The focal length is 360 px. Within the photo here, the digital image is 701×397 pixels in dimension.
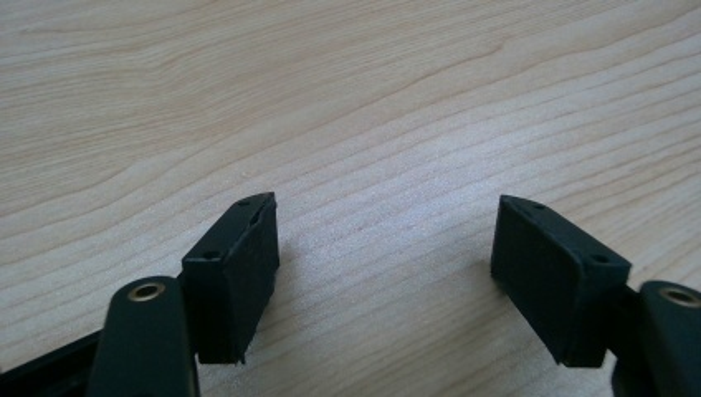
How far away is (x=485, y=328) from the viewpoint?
96 millimetres

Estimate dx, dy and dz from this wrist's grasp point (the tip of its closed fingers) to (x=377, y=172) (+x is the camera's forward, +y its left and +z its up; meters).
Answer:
(0.009, 0.001, 0.015)

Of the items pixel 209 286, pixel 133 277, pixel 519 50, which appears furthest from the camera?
pixel 519 50

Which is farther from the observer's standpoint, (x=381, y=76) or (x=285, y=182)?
(x=381, y=76)

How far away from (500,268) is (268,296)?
63mm

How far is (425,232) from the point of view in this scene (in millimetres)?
110

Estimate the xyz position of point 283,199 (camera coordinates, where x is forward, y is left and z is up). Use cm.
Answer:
(11.6, 2.1, 0.0)

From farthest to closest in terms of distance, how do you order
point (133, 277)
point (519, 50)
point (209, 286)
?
point (519, 50) → point (133, 277) → point (209, 286)

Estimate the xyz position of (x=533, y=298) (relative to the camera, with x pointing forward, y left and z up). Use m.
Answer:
(0.070, -0.036, -0.020)

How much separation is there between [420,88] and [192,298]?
0.11 m

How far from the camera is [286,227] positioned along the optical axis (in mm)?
111

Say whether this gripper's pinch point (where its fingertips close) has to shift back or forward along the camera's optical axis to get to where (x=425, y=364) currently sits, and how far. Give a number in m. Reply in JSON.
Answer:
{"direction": "back", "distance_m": 0.021}

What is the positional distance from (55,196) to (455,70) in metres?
0.15

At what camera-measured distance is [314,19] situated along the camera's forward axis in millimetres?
165

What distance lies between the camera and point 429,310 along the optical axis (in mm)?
98

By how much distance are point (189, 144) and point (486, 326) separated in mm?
113

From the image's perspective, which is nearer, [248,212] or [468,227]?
[248,212]

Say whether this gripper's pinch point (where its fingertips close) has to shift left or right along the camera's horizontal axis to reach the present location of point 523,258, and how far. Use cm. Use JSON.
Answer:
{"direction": "right", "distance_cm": 2.5}

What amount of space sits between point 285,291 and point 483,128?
9.1cm

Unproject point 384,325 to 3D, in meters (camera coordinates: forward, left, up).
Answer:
(0.097, -0.010, -0.034)

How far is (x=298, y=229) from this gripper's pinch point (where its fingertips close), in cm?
2.7

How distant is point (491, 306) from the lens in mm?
99

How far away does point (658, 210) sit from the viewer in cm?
11.3

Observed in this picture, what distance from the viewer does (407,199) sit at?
11.6 cm

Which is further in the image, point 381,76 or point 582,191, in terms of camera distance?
point 381,76

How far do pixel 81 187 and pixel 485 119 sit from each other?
143mm

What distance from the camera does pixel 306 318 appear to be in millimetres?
97
